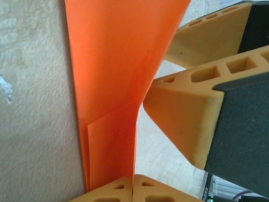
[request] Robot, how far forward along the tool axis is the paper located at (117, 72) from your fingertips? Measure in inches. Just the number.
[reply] 0.4
